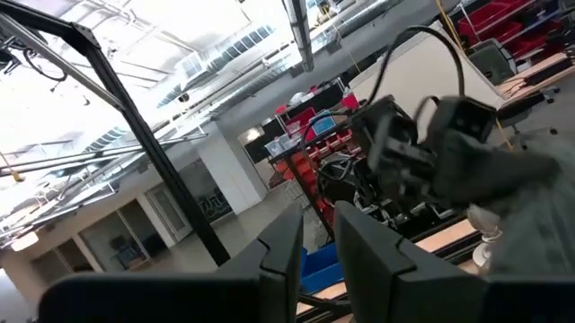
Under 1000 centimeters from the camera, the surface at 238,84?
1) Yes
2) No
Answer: 1
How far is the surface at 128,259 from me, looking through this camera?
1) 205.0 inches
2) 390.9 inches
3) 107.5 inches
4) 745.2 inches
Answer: 1
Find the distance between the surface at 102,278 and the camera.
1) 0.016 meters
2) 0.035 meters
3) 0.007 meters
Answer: 2
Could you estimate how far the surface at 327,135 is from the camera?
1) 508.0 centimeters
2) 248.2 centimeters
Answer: 2
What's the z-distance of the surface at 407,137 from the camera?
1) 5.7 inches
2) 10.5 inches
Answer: 2
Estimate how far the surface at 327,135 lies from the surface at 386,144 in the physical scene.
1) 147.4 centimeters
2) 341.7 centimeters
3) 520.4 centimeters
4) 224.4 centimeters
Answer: 4
